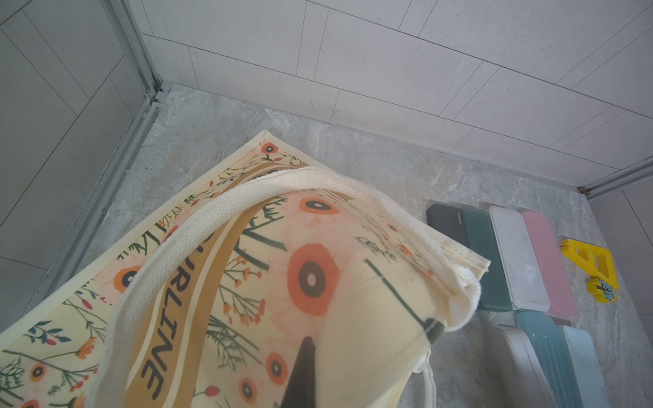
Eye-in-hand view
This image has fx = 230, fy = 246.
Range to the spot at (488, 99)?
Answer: That's 47 cm.
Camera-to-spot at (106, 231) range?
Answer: Close to 34 cm.
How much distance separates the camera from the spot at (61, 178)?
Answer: 34 cm or so.
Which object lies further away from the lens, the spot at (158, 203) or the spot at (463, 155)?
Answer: The spot at (463, 155) is the more distant one.
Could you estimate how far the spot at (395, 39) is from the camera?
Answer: About 39 cm.
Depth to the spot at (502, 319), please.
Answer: Close to 43 cm.
